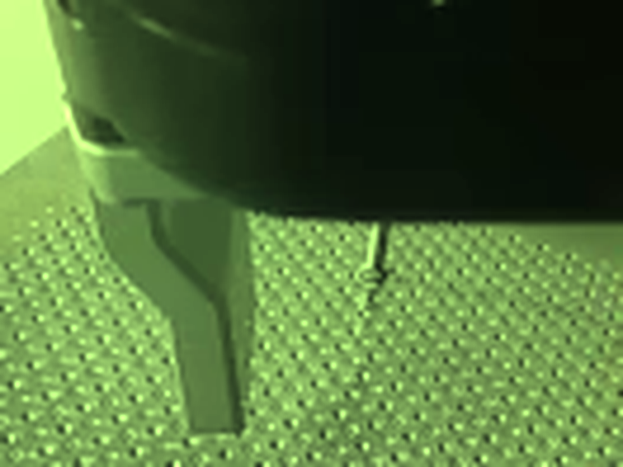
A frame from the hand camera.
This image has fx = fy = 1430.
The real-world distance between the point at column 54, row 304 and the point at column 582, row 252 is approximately 35 centimetres.
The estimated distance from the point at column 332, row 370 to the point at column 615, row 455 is 16 centimetres.
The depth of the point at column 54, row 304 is 82 centimetres.
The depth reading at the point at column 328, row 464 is 73 centimetres.
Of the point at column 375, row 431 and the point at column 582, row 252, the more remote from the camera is the point at column 582, row 252.
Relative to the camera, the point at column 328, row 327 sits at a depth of 84 centimetres.
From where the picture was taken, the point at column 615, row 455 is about 76 centimetres away.
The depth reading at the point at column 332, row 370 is 80 centimetres.
